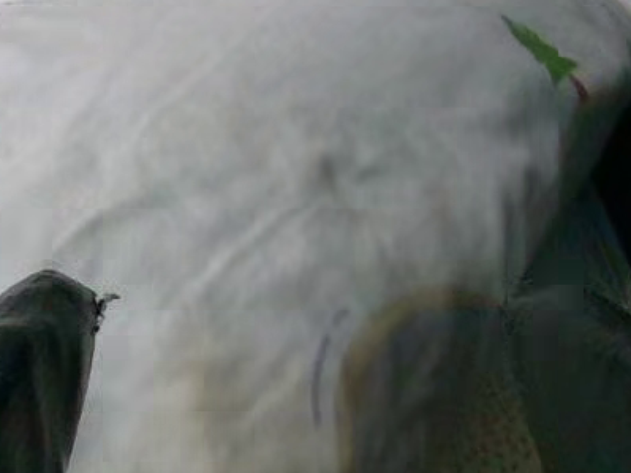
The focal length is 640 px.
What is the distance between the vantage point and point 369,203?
0.713 ft

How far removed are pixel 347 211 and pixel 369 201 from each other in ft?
0.035

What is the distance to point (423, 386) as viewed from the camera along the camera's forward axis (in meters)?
0.205

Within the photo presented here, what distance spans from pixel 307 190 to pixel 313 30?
9.1cm

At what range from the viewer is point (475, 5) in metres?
0.324

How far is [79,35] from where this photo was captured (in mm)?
256

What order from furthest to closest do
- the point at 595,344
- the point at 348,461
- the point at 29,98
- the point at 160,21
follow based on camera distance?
the point at 160,21 > the point at 29,98 > the point at 348,461 > the point at 595,344

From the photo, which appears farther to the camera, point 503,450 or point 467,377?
point 503,450

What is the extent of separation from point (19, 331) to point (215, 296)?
0.107 m

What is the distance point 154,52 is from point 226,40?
2.9 centimetres

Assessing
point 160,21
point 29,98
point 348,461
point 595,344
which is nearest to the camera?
point 595,344

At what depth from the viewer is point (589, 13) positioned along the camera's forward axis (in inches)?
15.43

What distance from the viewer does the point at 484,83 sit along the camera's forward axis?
28.3 centimetres

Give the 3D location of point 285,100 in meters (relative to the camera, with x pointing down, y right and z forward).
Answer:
(-0.048, -0.011, 0.235)

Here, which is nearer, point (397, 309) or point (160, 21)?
point (397, 309)

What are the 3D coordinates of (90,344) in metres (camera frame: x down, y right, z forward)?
(0.017, -0.035, 0.098)

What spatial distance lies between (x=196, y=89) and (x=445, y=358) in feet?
0.413

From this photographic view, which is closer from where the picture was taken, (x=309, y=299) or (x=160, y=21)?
(x=309, y=299)

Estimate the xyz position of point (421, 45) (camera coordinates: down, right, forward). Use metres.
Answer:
(-0.080, 0.044, 0.282)

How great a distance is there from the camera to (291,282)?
0.616 feet

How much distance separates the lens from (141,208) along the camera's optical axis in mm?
192

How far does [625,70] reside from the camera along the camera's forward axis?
381 mm

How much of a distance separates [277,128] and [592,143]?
0.198m
